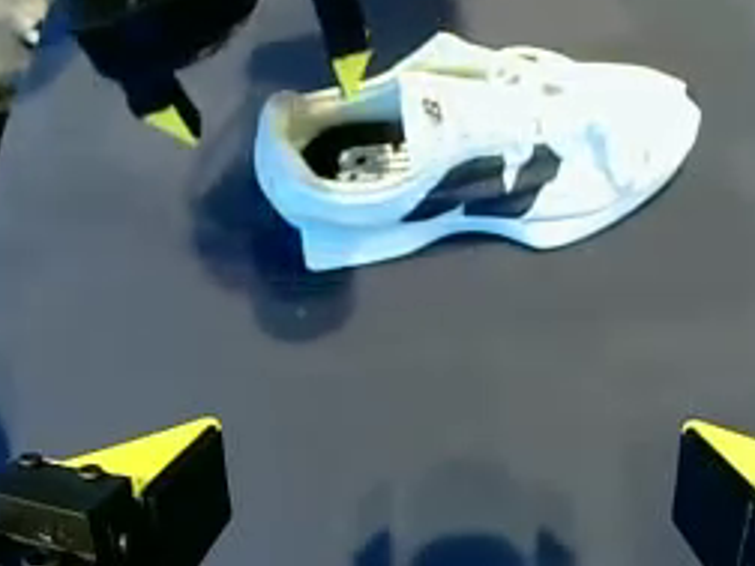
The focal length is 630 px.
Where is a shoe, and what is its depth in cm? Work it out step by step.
Pixel: (537, 148)
Edge pixels: (467, 43), (486, 231)
Span in the image = √((486 - 467)² + (231 - 43)²) = 189 px
True span ≈ 11.7 cm
Distance = focal length × true span / span in the image = 630 × 11.7 / 189 = 39.0 cm
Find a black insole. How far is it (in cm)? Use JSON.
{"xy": [370, 133], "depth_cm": 40.1}
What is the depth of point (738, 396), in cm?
36.8
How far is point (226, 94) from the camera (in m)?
0.480
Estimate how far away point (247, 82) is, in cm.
48.4
